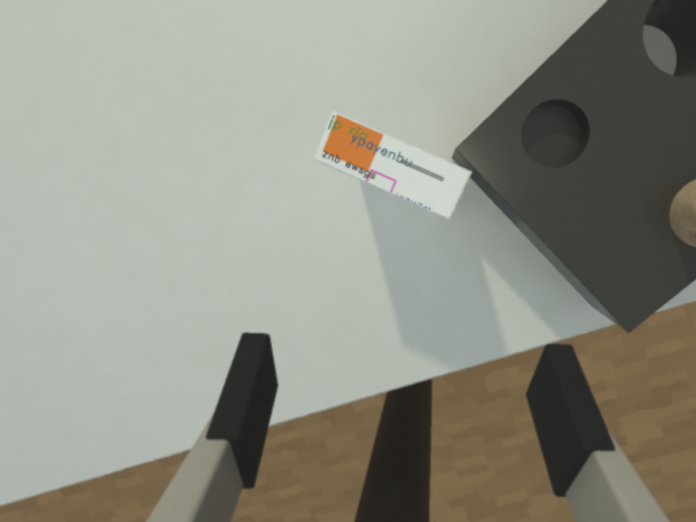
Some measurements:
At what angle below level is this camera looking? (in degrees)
76
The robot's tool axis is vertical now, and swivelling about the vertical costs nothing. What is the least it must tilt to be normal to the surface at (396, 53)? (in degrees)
0
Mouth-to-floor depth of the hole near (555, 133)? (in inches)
0.6
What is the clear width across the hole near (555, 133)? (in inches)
1.5
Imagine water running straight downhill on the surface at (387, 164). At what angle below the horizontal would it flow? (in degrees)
0
